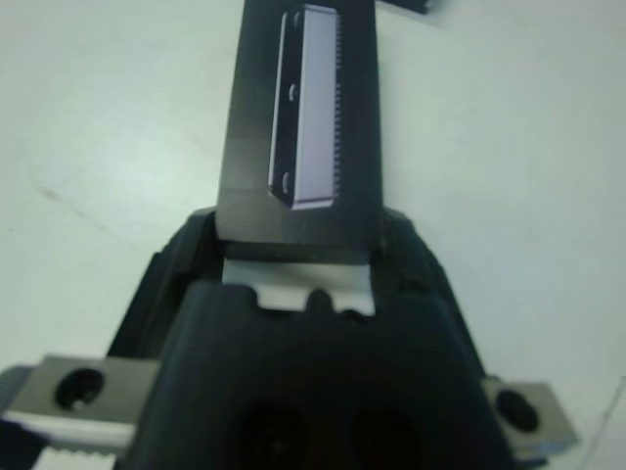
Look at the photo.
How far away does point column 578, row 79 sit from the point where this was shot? 15.5cm
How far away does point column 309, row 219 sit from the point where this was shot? 9.2cm
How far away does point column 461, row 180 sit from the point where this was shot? 13.5cm
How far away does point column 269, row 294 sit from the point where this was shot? 11.5cm
